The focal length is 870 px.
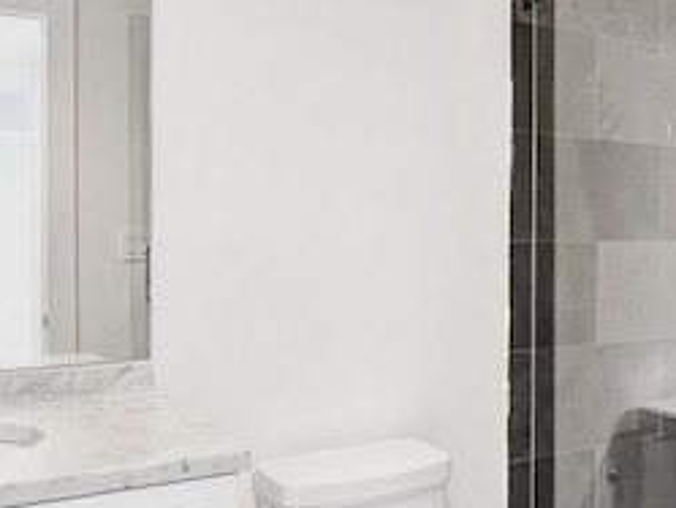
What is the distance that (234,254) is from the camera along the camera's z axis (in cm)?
196

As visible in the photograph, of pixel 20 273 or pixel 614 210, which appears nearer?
pixel 20 273

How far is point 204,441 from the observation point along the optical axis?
4.65 feet

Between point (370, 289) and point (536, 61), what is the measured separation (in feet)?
2.63

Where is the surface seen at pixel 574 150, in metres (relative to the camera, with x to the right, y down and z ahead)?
(0.64, -0.28, 2.28)

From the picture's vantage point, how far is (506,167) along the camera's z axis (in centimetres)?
232

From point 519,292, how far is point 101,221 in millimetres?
1106

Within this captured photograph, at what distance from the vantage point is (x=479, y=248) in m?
2.28

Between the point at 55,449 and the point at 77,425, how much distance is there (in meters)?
0.18

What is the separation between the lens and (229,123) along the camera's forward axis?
6.40 feet

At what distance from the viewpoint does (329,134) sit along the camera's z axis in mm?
2066

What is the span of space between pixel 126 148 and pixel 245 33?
14.4 inches

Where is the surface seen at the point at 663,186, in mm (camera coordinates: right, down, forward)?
(812, -170, 2082)

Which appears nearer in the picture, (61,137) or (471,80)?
(61,137)

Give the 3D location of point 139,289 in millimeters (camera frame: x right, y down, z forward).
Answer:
(-413, 74, 1894)

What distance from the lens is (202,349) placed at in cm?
194

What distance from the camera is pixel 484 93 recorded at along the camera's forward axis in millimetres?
2278

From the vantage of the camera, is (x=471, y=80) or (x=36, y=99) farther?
(x=471, y=80)

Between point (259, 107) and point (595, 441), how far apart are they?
48.4 inches

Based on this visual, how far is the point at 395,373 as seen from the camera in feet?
7.09

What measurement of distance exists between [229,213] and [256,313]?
24cm
